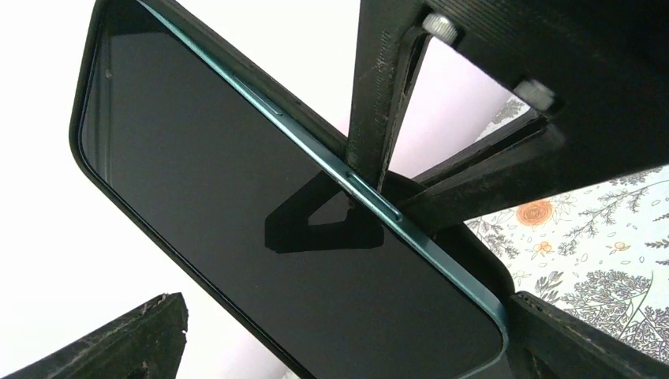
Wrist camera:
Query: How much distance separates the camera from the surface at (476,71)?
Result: Roughly 54.3 cm
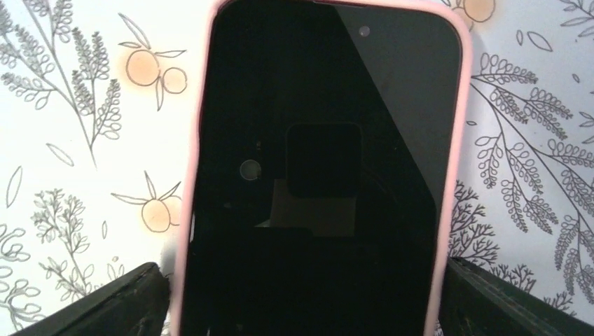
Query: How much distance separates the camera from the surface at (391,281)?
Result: Roughly 9.4 cm
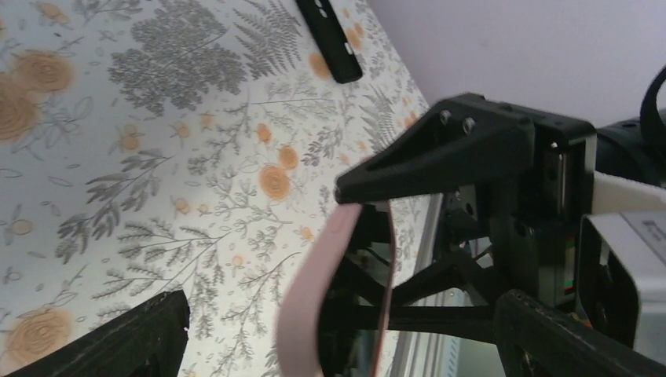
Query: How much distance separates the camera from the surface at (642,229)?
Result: Roughly 11.4 cm
